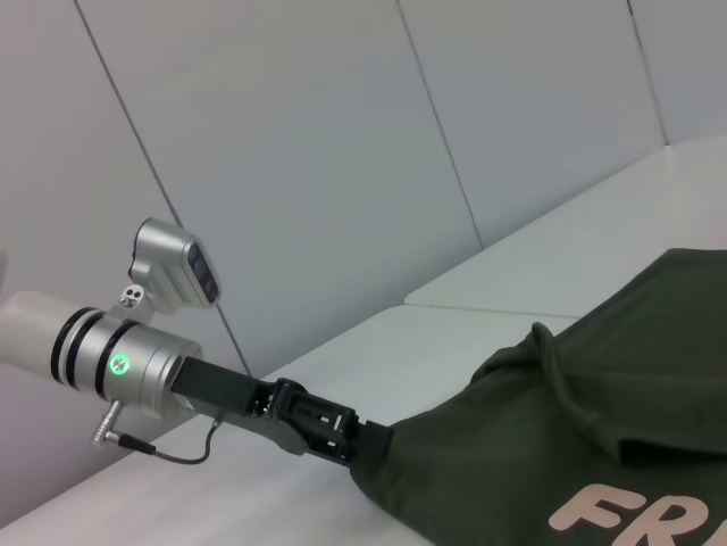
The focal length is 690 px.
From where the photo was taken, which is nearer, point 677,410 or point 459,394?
point 677,410

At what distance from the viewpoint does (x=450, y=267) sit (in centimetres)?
98.5

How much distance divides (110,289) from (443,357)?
0.38 meters

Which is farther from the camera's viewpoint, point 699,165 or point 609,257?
point 699,165

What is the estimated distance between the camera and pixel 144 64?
30.35 inches

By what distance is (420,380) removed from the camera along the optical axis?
2.097ft

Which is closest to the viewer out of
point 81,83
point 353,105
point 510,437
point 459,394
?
point 510,437

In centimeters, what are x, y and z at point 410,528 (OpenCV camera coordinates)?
(2.4, 15.5, 42.4)

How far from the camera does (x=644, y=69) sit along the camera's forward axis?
3.672ft

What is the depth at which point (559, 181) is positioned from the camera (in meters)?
1.07

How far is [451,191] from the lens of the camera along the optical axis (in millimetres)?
974

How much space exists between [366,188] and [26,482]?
1.721 ft

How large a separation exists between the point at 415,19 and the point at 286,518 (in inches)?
26.53

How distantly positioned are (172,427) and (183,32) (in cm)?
45.2

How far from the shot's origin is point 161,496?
2.025 feet

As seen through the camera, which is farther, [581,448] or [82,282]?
[82,282]

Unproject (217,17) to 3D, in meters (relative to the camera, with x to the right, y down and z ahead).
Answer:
(-0.177, -0.297, 0.802)

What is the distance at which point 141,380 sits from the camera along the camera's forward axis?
0.44m

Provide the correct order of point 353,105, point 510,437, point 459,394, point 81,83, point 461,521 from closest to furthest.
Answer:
point 461,521, point 510,437, point 459,394, point 81,83, point 353,105

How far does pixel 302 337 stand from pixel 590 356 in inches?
16.77

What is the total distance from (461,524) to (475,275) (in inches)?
20.19

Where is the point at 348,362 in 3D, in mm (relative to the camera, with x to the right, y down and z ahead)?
(-25, 97, 764)

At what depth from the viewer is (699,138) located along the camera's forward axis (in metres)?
1.12
